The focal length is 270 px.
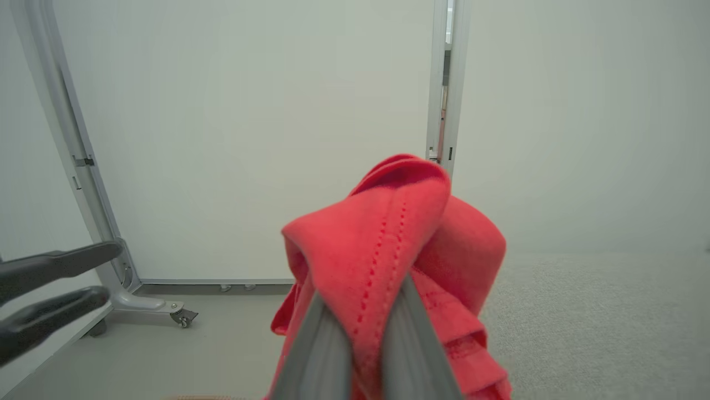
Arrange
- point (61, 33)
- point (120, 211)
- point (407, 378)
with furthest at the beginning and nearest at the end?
point (120, 211) → point (61, 33) → point (407, 378)

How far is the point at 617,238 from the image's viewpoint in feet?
2.650

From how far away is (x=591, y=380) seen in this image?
25.8 cm

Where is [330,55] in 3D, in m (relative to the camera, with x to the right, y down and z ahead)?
(-0.057, -0.359, 0.675)

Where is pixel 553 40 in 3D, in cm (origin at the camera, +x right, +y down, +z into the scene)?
(48.8, -38.8, 64.2)

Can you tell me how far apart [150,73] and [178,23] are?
149 mm

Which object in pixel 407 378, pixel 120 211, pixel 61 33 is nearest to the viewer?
pixel 407 378

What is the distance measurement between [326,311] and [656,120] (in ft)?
3.468

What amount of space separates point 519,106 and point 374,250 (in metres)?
0.797

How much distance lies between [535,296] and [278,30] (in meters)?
0.757

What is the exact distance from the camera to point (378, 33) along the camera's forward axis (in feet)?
2.155

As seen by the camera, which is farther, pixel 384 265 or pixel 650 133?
pixel 650 133

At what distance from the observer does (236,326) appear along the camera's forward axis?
2.656ft

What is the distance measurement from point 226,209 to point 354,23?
61.9 centimetres

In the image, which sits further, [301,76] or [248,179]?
[248,179]

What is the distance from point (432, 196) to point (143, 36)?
0.893 metres

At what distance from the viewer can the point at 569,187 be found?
2.500 ft

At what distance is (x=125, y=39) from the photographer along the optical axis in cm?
66.0

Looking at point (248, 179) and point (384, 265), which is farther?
point (248, 179)

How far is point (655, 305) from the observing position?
330mm

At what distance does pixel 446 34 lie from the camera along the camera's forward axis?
655 mm

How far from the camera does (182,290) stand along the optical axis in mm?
968

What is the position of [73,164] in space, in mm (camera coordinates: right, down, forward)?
(-725, -90, 675)
